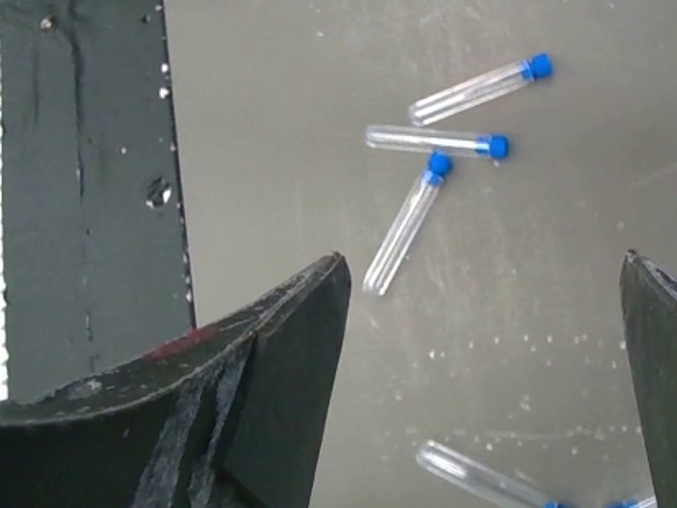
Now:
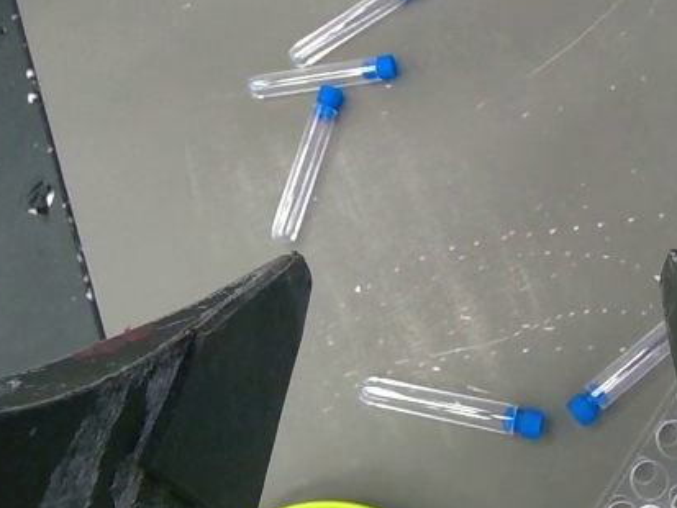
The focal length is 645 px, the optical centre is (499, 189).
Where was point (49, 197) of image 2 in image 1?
[166, 194]
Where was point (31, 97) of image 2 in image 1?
[163, 92]
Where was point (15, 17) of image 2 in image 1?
[159, 8]
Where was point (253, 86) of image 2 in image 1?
[368, 134]
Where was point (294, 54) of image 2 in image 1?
[413, 112]
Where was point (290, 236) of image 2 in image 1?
[379, 290]
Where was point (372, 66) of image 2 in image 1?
[486, 143]
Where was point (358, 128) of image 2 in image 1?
[460, 199]
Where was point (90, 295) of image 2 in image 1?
[190, 297]
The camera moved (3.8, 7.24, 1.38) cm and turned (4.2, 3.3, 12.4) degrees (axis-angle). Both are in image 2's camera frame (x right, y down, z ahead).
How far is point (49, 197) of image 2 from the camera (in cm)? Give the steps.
Match in image 1: (166, 194)
Lens distortion: small
Without the rotation = (166, 194) rotated by (-4.2, -3.3, -12.4) degrees = (130, 320)
Disparity in y = 320 - 197 = 123 px
Pixels from centre = 320 - 189 = 131 px
Depth = (focal length * move down - pixels from centre * move ahead) / disparity = (645 * 7.24 - 131 * 1.38) / 123 = (4669.8 - 180.78) / 123 = 4489.02 / 123 = 36.5 cm
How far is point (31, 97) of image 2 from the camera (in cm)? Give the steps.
Match in image 1: (163, 92)
Lens distortion: too large to triangulate
Depth by eye: about 38.0 cm
